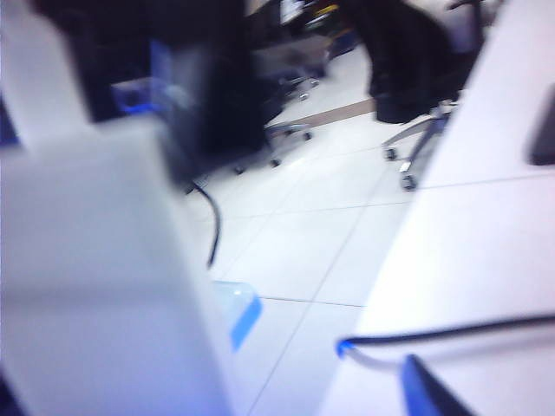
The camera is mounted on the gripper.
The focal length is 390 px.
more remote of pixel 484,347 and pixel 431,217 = pixel 431,217
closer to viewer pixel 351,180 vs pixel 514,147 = pixel 514,147
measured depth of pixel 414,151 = 1.936 meters
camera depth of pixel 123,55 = 0.145 meters
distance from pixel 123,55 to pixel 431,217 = 0.322 meters
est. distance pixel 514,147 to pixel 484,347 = 0.253 meters
